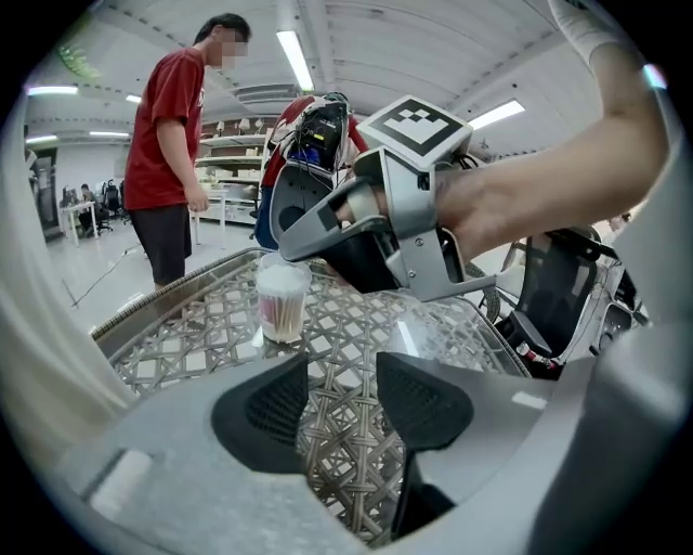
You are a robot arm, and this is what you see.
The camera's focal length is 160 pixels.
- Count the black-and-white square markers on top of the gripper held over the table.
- One marker
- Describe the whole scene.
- A gripper with black ridged pads reaches toward a table with a woven-pattern top, where a clear container of thin sticks stands. Another gripper, carrying a black-and-white marker, is held over the table by someone's arm. Behind it, people stand in a bright room with white shelves, office chairs and long ceiling lights.
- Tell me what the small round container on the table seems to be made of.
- It seems to be made of clear plastic.
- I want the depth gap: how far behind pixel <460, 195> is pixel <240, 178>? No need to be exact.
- 2.5 m
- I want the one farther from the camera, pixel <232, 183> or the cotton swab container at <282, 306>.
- Pixel <232, 183>
